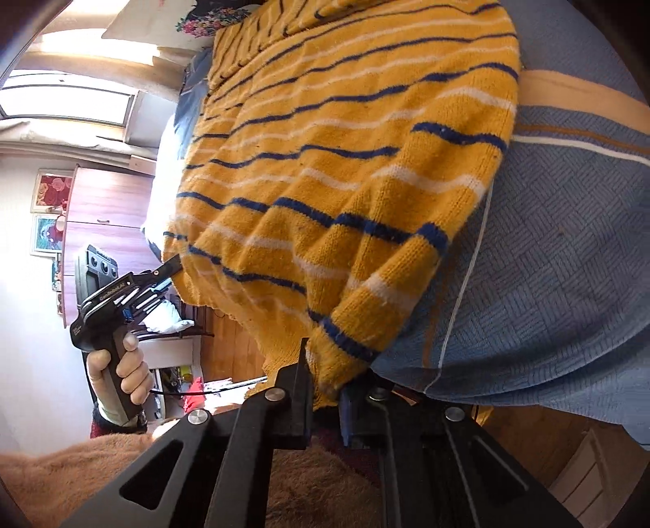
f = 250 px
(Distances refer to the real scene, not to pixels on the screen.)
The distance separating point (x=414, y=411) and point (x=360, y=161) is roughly 0.10 meters.
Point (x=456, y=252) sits 0.09 meters from the camera.
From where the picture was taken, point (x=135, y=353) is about 0.23 meters away.
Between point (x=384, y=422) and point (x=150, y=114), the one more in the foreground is point (x=384, y=422).
